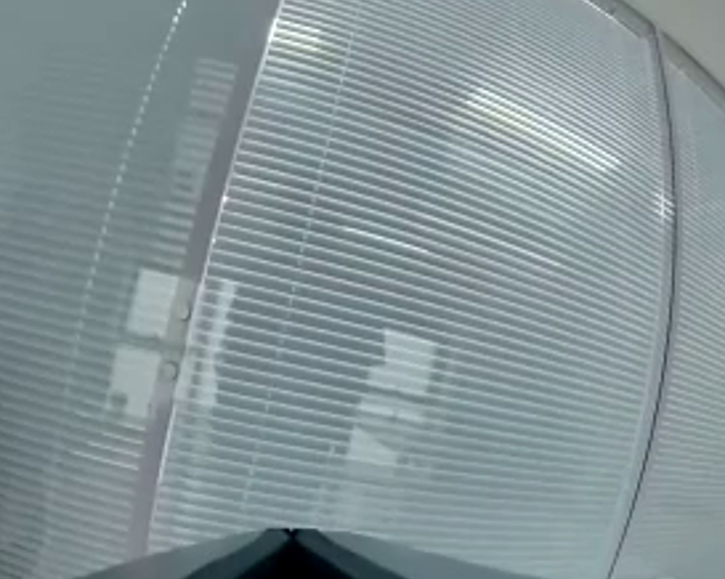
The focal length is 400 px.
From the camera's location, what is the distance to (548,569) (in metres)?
0.765

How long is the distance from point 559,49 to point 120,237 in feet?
3.660

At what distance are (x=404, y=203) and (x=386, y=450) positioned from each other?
45.1cm

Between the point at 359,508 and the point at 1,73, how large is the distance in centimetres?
107.4

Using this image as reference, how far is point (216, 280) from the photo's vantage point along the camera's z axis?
629mm

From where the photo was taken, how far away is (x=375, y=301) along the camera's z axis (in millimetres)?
710

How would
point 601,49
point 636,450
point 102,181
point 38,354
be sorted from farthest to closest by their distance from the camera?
point 601,49 > point 636,450 > point 102,181 > point 38,354

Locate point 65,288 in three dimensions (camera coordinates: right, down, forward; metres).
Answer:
(-0.482, -0.013, 0.544)

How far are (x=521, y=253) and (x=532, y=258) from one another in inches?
1.12

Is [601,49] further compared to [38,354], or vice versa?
[601,49]

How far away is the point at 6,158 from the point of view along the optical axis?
52.8 centimetres

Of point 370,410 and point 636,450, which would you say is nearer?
point 370,410

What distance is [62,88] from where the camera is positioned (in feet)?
1.886

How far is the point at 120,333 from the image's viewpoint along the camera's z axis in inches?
22.31

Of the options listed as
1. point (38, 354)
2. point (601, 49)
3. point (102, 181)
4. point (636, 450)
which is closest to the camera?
point (38, 354)

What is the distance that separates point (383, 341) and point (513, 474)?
15.59 inches

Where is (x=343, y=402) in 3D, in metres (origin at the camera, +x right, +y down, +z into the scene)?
(-0.029, 0.193, 0.670)

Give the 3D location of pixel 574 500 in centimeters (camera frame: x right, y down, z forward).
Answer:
(49.6, 45.6, 80.4)

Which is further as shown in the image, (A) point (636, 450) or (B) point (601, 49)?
(B) point (601, 49)

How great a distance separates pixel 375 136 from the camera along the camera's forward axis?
29.62 inches

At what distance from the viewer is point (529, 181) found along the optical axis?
2.793 ft

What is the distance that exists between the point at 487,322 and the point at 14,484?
91.5 cm

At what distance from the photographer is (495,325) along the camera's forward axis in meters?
0.780
